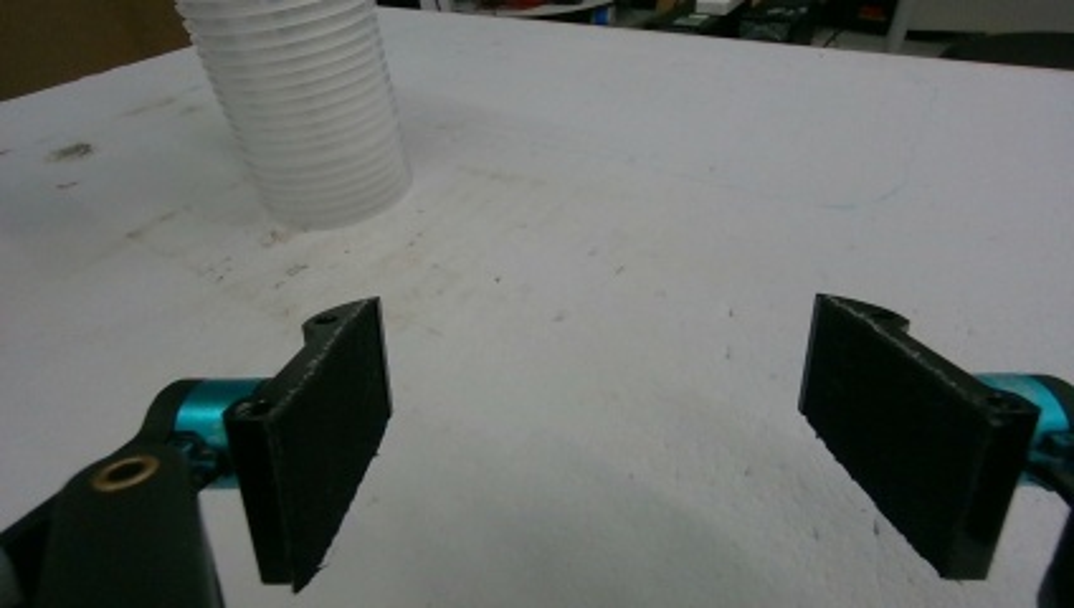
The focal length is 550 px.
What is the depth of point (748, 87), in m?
0.33
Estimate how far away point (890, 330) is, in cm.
8.1
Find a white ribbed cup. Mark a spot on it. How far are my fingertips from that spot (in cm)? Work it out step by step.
Where the fingertips would meet: pixel (579, 346), depth: about 11.2 cm
White ribbed cup: pixel (312, 107), depth: about 20.9 cm
Forward = object depth - fingertip depth = 20.9 - 11.2 = 9.7 cm
Right of the fingertips: about -9.4 cm
Down from the fingertips: about -8.4 cm
Total distance = sqrt(forward^2 + right^2 + down^2) = sqrt(9.7^2 + (-9.4)^2 + (-8.4)^2) = 15.9 cm
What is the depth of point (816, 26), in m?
1.56
